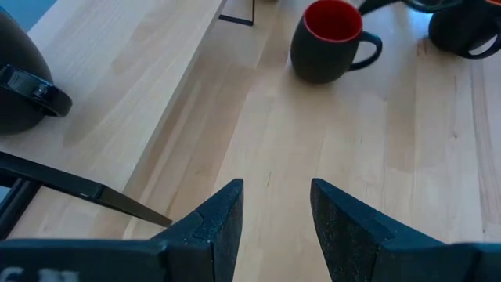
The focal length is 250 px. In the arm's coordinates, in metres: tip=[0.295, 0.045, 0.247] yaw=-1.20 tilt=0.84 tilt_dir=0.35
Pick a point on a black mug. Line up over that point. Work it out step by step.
Black mug: at (34, 100)
Going straight down, the gripper lands at: (256, 249)
Offset right in the picture ≈ -0.180 m
Offset up in the picture ≈ 0.086 m
Picture right, in the arm's axes = (cos(yaw), sin(yaw)) = (cos(-1.20), sin(-1.20)) = (0.362, -0.932)
Picture up, in the arm's axes = (-sin(yaw), cos(yaw)) = (0.932, 0.362)
Move = offset right · picture right + offset up · picture up = -0.180 · (0.362, -0.932) + 0.086 · (0.932, 0.362) = (0.015, 0.199) m
Target = tip + move = (0.295, 0.045) + (0.015, 0.199) = (0.310, 0.244) m
Distance to move = √(0.015² + 0.199²) = 0.200 m
Lined up before moving (within 0.02 m)? 0.200 ≥ 0.02, so no
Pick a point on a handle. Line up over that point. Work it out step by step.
Handle: at (23, 83)
Going straight down, the gripper lands at: (256, 249)
Offset right in the picture ≈ -0.183 m
Offset up in the picture ≈ 0.095 m
Picture right, in the arm's axes = (cos(yaw), sin(yaw)) = (cos(-1.20), sin(-1.20)) = (0.362, -0.932)
Picture up, in the arm's axes = (-sin(yaw), cos(yaw)) = (0.932, 0.362)
Move = offset right · picture right + offset up · picture up = -0.183 · (0.362, -0.932) + 0.095 · (0.932, 0.362) = (0.022, 0.205) m
Target = tip + move = (0.295, 0.045) + (0.022, 0.205) = (0.317, 0.250) m
Distance to move = √(0.022² + 0.205²) = 0.206 m
Lined up before moving (within 0.02 m)? 0.206 ≥ 0.02, so no
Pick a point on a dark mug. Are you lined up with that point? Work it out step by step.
Dark mug: at (326, 61)
Going straight down, the gripper lands at: (256, 249)
Offset right in the picture ≈ 0.101 m
Offset up in the picture ≈ 0.249 m
Picture right, in the arm's axes = (cos(yaw), sin(yaw)) = (cos(-1.20), sin(-1.20)) = (0.362, -0.932)
Picture up, in the arm's axes = (-sin(yaw), cos(yaw)) = (0.932, 0.362)
Move = offset right · picture right + offset up · picture up = 0.101 · (0.362, -0.932) + 0.249 · (0.932, 0.362) = (0.269, -0.004) m
Target = tip + move = (0.295, 0.045) + (0.269, -0.004) = (0.564, 0.041) m
Distance to move = √(0.269² + (-0.004)²) = 0.269 m
Lined up (within 0.02 m)? 0.269 ≥ 0.02, so no
